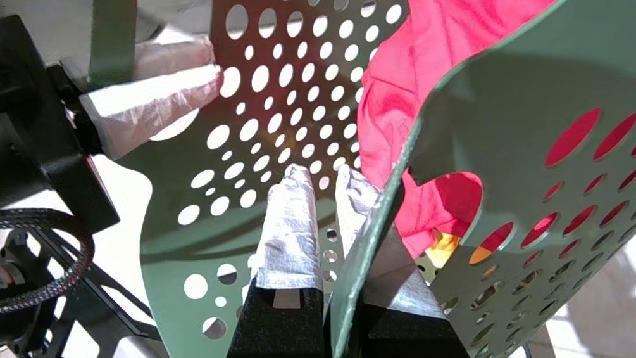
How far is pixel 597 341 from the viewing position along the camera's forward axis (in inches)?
26.33

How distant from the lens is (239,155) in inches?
9.51

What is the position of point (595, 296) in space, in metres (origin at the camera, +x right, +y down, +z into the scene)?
(0.446, 0.191, 0.679)

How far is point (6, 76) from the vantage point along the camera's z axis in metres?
0.170

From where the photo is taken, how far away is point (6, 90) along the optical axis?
16.9 centimetres

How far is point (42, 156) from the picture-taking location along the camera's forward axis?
174mm

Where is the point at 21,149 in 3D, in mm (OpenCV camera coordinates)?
(-134, -14, 175)

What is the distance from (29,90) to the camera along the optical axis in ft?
0.564

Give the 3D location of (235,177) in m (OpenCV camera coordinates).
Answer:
(-0.051, -0.001, 0.244)

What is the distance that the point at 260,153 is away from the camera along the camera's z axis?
0.250 m

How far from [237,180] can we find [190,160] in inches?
1.25

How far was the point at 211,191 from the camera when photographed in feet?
0.782

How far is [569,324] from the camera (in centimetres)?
68.8
